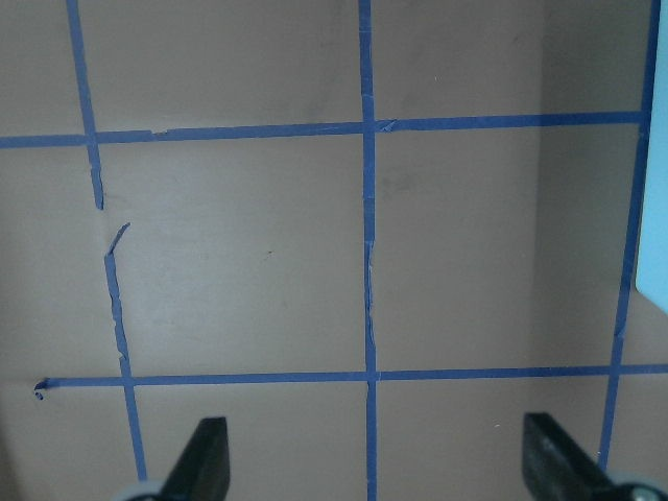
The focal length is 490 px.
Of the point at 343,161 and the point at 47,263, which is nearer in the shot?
the point at 343,161

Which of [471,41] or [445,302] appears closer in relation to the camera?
[471,41]

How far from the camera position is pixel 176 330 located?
47.9cm

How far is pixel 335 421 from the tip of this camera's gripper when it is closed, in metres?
0.361

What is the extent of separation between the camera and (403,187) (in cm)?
43.8

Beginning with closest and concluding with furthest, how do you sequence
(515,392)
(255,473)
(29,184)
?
(29,184) → (515,392) → (255,473)

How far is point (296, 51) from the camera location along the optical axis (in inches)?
16.14

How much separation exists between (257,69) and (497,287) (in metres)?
0.294

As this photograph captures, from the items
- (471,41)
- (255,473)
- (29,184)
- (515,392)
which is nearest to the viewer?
(471,41)

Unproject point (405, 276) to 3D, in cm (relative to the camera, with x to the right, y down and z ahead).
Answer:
(6.6, 2.4, 45.9)

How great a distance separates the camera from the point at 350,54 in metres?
0.410

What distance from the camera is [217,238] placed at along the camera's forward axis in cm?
45.4

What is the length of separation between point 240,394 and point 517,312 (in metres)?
0.286

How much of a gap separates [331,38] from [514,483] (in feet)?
1.577

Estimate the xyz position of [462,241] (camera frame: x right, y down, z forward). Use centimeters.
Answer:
(11.7, -0.8, 44.9)

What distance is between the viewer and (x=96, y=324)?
0.479m

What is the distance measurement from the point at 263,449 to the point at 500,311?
28.2 centimetres

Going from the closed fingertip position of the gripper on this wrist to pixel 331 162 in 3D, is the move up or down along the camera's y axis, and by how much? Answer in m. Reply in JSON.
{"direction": "up", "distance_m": 0.136}

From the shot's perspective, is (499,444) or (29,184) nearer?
(29,184)

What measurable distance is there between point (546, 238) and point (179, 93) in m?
0.353

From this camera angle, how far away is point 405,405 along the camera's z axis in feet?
1.622

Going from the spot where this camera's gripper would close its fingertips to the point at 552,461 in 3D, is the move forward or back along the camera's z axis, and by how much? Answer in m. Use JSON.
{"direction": "back", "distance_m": 0.036}

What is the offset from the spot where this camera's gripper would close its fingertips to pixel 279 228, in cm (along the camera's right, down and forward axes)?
(-6.5, -7.9, 29.0)

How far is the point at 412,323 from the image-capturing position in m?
0.471

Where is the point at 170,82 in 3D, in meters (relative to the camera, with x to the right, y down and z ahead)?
(-0.143, -0.145, 0.419)

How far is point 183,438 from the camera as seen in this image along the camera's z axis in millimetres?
511

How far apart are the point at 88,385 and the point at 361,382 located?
0.920ft
